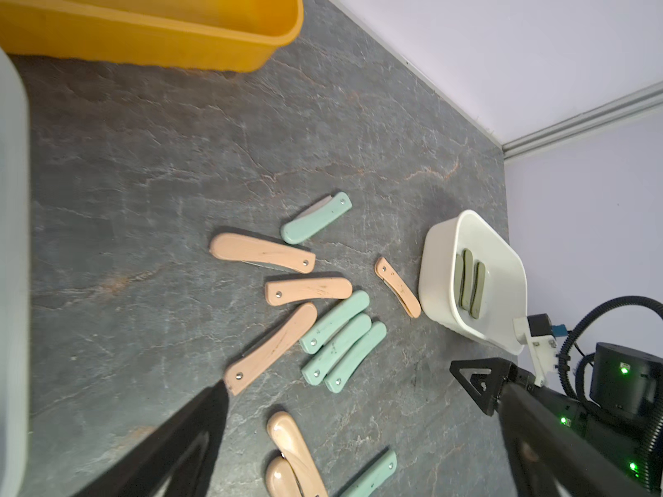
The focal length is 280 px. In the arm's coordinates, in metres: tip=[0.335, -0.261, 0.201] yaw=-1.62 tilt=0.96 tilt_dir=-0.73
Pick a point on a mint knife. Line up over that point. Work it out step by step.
Mint knife: at (316, 370)
Where the gripper would land: (206, 350)
Error right in the image ≈ 0.101 m
Error up in the image ≈ -0.025 m
Image right, in the arm's axes = (cos(yaw), sin(yaw)) = (cos(-1.62), sin(-1.62)) = (-0.049, -0.999)
Image up, in the arm's axes = (-sin(yaw), cos(yaw)) = (0.999, -0.049)
Move = error right * image right + error up * image up = 0.101 * (-0.049, -0.999) + (-0.025) * (0.999, -0.049) = (-0.030, -0.100) m
Goal = tip + move = (0.335, -0.261) + (-0.030, -0.100) = (0.305, -0.361) m
Length of the move = sqrt((-0.030)^2 + (-0.100)^2) = 0.104 m
Lined up before the move (within 0.02 m)? 0.104 >= 0.02, so no
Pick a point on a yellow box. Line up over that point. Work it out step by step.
Yellow box: at (225, 35)
Where the gripper would land: (206, 350)
Error right in the image ≈ -0.028 m (measured in the arm's xy plane; from this camera angle, the point appears right of the landing spot)
Error up in the image ≈ 0.216 m
Image right, in the arm's axes = (cos(yaw), sin(yaw)) = (cos(-1.62), sin(-1.62)) = (-0.049, -0.999)
Image up, in the arm's axes = (-sin(yaw), cos(yaw)) = (0.999, -0.049)
Move = error right * image right + error up * image up = -0.028 * (-0.049, -0.999) + 0.216 * (0.999, -0.049) = (0.217, 0.017) m
Goal = tip + move = (0.335, -0.261) + (0.217, 0.017) = (0.552, -0.244) m
Length of the move = sqrt(0.217^2 + 0.017^2) = 0.218 m
Lined up before the move (within 0.02 m)? 0.218 >= 0.02, so no
